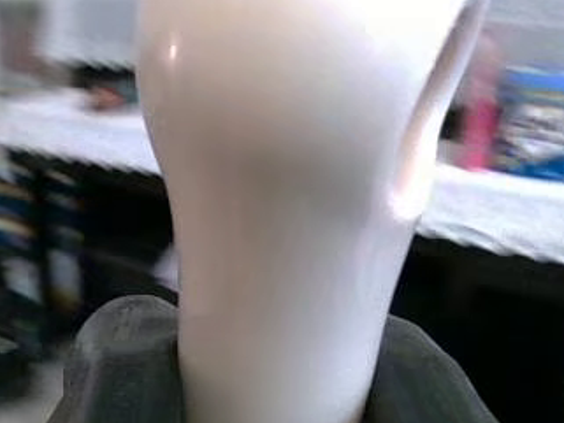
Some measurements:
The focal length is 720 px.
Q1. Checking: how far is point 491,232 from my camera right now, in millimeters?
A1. Estimated at 1098 mm.

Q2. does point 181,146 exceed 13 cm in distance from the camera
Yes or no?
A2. no

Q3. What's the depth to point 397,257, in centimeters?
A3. It's roughly 7 cm from the lens.

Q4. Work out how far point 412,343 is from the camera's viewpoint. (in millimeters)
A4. Somewhere near 78 mm.

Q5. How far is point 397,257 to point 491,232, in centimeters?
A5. Somewhere around 107 cm.

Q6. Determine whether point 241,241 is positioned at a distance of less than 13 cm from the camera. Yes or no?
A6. yes

